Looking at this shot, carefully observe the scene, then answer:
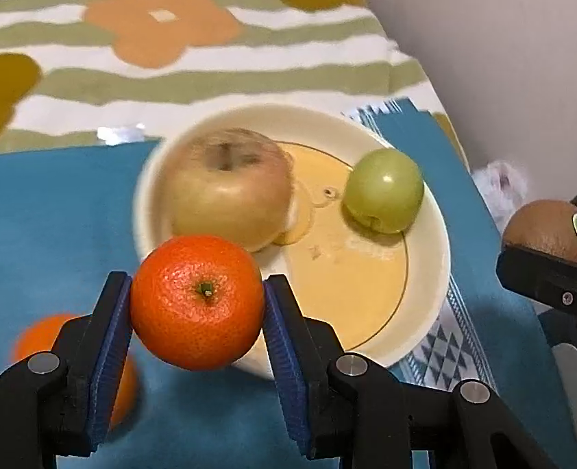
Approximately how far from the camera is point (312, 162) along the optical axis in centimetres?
31.5

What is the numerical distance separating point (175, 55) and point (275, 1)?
0.303 meters

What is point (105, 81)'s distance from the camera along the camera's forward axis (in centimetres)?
56.5

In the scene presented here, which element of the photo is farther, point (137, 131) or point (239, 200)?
point (137, 131)

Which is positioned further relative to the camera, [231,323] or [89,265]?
[89,265]

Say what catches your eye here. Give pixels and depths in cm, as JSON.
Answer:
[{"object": "bright orange mandarin", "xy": [197, 301], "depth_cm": 10.5}]

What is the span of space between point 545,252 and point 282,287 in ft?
0.373

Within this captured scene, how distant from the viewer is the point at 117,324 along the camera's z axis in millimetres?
93

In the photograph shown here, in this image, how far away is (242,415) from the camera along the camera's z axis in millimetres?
214

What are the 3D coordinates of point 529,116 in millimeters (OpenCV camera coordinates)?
(510, -215, 746)

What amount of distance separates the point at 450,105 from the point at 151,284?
3.249 ft

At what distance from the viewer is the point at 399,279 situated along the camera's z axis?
27.9 centimetres

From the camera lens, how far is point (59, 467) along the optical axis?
0.552 ft

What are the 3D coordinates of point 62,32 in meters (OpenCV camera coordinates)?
(-0.380, -0.345, 0.586)

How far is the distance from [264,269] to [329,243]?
50 mm

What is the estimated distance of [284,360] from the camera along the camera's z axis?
0.308 ft

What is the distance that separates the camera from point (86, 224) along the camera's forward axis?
24.6 centimetres

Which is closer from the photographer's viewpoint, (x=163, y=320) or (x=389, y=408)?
(x=389, y=408)
